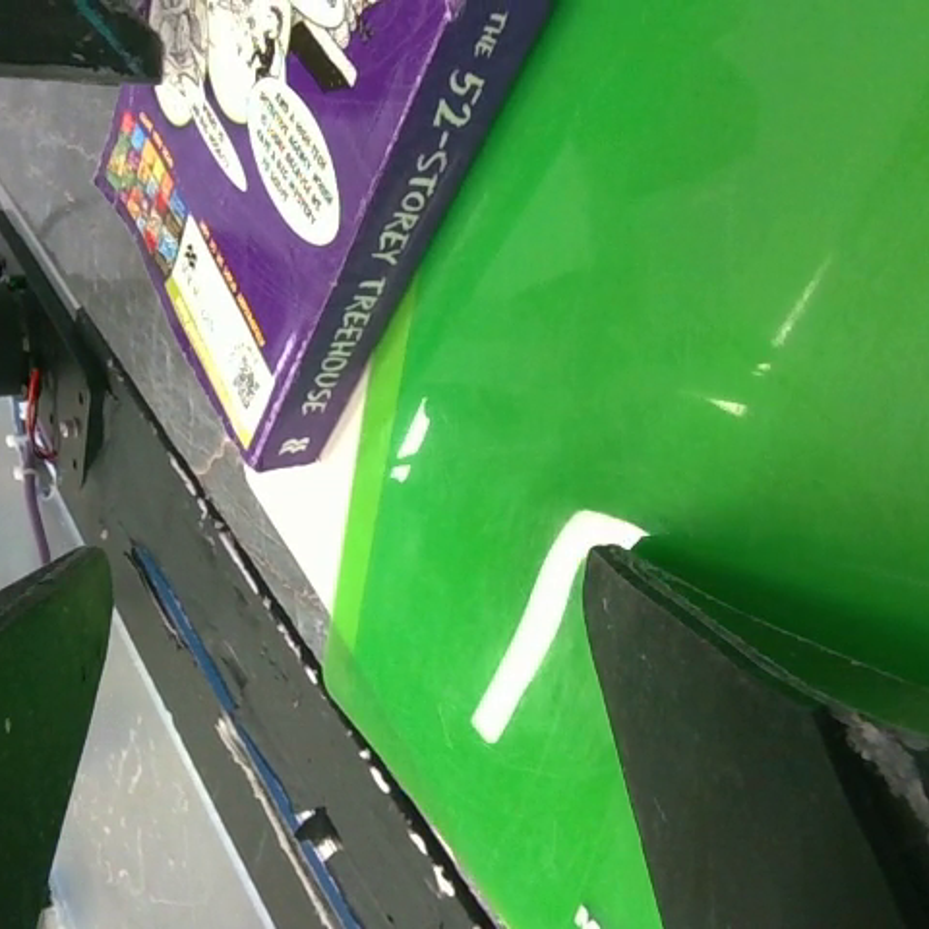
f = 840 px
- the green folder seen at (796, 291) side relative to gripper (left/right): Right
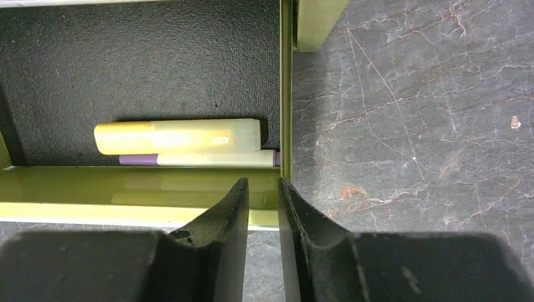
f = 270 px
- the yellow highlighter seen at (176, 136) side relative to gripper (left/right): Left
